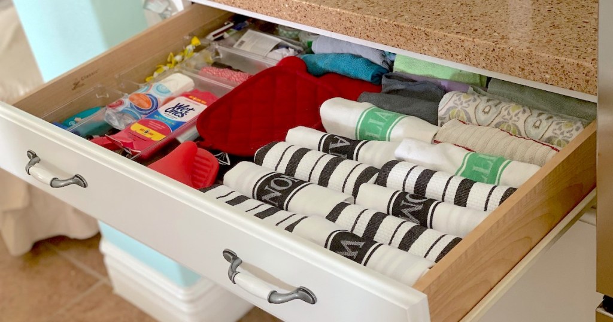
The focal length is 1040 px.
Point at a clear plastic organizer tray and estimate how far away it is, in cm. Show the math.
Location: (149, 152)
Edge pixels: (69, 130), (231, 88)
Size in the image = √((231 - 69)² + (130 - 88)²) = 167 px
True size ≈ 26.3 cm
Depth = focal length × true size / size in the image = 1040 × 26.3 / 167 = 163.8 cm
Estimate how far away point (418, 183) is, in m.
1.343
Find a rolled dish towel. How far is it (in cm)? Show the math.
Location: (330, 236)
Edge pixels: (205, 188), (424, 273)
Size in the image = √((424 - 205)² + (273 - 188)²) = 235 px
True size ≈ 28.4 cm
Depth = focal length × true size / size in the image = 1040 × 28.4 / 235 = 125.7 cm
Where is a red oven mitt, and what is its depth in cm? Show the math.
Location: (264, 108)
Edge pixels: (200, 144), (324, 81)
Size in the image = √((324 - 200)² + (144 - 81)²) = 139 px
True size ≈ 21.3 cm
Depth = focal length × true size / size in the image = 1040 × 21.3 / 139 = 159.4 cm
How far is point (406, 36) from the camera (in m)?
1.418
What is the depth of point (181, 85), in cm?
168.7
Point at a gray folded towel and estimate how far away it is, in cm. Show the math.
Location: (540, 99)
Edge pixels: (475, 90), (594, 113)
Size in the image = √((594 - 475)² + (113 - 90)²) = 121 px
True size ≈ 17.0 cm
Depth = focal length × true size / size in the image = 1040 × 17.0 / 121 = 146.1 cm
